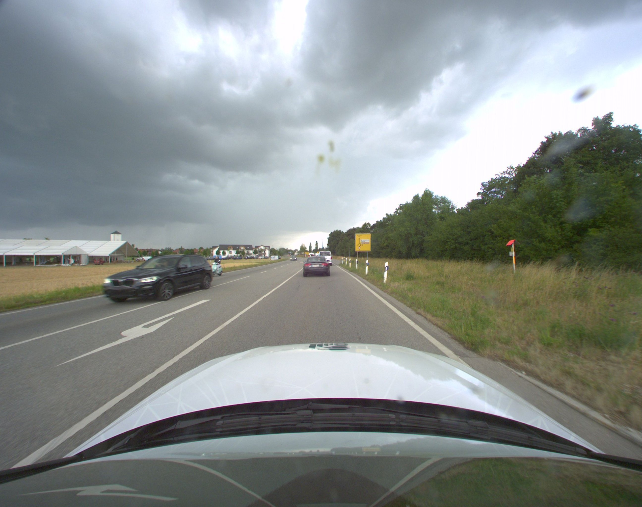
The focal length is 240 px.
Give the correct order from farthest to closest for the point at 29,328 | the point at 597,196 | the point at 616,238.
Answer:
1. the point at 597,196
2. the point at 616,238
3. the point at 29,328

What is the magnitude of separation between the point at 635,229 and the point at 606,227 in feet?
3.18

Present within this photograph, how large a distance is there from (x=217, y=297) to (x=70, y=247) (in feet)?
284

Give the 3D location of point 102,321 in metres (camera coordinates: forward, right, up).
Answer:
(5.83, -5.42, -1.67)

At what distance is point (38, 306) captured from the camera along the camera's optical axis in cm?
827

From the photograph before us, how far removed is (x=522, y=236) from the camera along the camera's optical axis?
14.7 meters

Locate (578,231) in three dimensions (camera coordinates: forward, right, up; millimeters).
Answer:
(13873, 14627, 1166)

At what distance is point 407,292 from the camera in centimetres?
909

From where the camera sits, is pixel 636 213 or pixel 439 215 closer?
pixel 636 213

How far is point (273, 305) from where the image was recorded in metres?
7.29

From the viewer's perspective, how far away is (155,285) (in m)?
8.83

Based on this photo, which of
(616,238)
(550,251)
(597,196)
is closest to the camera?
(616,238)

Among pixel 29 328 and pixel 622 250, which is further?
pixel 622 250

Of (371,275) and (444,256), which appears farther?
(444,256)

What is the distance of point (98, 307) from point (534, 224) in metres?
20.4

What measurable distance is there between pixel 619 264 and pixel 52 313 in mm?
21619

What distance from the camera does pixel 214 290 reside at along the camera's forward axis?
35.3 feet

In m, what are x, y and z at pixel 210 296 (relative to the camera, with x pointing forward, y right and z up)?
(9.18, -4.39, -1.67)

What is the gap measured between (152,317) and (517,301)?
32.8ft

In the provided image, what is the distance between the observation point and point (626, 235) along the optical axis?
412 inches

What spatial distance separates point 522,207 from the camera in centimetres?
1466

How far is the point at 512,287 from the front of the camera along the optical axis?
334 inches

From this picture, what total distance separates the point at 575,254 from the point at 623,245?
88.7 inches
